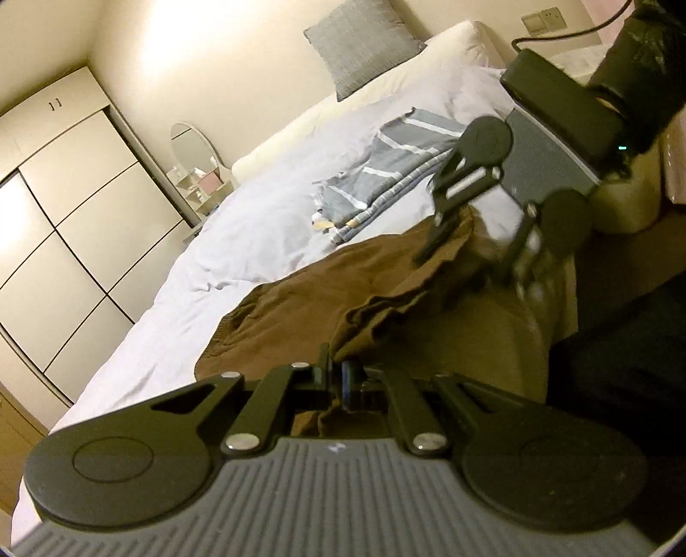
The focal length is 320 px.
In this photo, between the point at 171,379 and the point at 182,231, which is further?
the point at 182,231

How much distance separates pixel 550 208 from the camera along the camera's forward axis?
0.534 feet

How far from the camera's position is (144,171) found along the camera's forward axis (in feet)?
7.306

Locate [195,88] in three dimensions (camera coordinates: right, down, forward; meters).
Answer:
(-0.898, -1.193, 1.642)

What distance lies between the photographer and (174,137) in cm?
201.2

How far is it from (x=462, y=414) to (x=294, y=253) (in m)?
0.564

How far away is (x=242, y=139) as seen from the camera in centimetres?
178.6

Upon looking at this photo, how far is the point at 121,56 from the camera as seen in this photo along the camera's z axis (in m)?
1.618

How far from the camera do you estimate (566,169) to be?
152 millimetres

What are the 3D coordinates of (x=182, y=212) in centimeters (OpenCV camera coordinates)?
(-132.6, -54.5, 248.4)

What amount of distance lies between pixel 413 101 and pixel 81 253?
2.339 meters

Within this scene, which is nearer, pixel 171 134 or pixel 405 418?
pixel 405 418

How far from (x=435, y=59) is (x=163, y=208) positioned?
2298 mm

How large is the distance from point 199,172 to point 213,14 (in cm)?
112.3

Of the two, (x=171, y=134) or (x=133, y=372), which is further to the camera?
(x=171, y=134)

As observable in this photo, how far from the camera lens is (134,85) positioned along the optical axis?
1.787m

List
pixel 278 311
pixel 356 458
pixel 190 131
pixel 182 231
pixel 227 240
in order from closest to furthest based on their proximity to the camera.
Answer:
pixel 356 458 → pixel 278 311 → pixel 227 240 → pixel 190 131 → pixel 182 231

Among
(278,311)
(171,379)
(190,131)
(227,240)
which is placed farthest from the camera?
(190,131)

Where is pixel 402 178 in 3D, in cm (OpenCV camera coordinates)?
(10.3, -15.5, 48.7)

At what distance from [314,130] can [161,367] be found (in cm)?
112.4

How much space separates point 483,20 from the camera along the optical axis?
80.0 centimetres

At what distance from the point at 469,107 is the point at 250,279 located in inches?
23.03

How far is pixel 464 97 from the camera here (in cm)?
57.1
